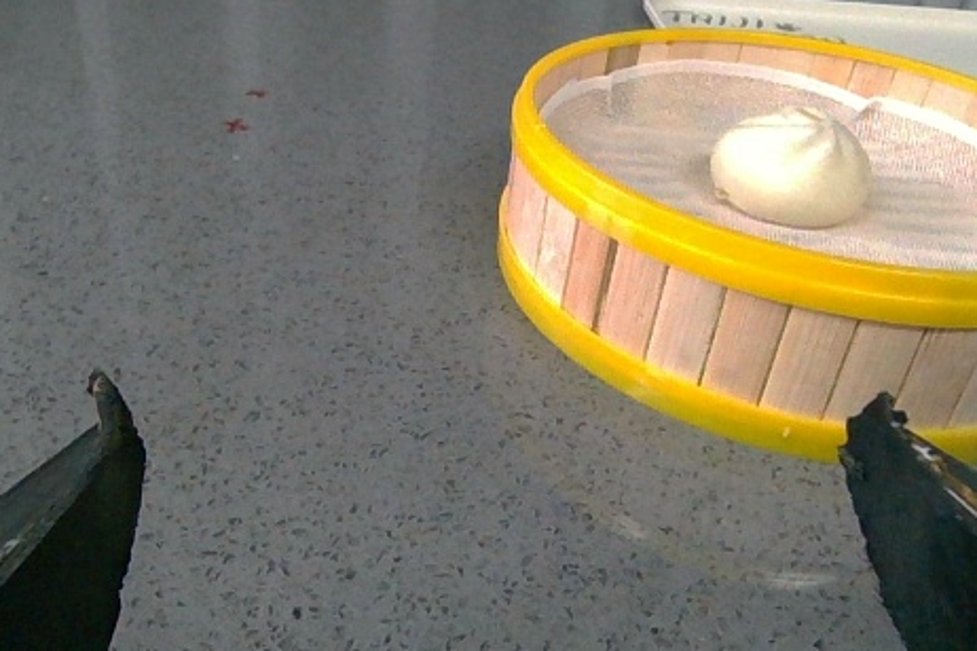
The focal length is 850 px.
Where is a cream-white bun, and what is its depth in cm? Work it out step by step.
Location: (789, 168)
Edge pixels: (790, 108), (790, 225)
Apparent size = 225 − 108 = 117 px
True size ≈ 4.4 cm
Depth = focal length × true size / apparent size = 850 × 4.4 / 117 = 32.0 cm
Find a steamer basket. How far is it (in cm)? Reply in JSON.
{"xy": [758, 341], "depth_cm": 24.2}
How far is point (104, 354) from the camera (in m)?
0.281
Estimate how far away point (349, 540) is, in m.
0.220
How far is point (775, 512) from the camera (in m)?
0.235
